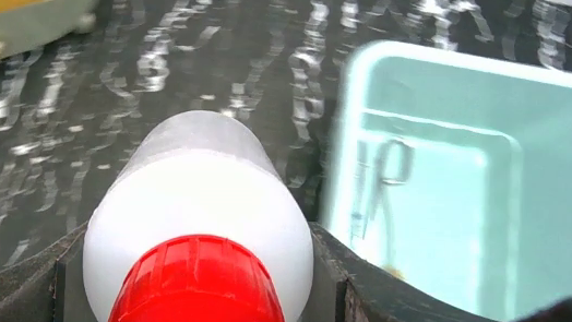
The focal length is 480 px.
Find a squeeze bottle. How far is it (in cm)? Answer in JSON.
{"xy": [198, 243], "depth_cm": 9.5}
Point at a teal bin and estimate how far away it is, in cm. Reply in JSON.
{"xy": [478, 200], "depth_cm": 47.8}
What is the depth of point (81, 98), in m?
0.479
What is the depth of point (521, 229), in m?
0.435
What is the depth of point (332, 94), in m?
0.495
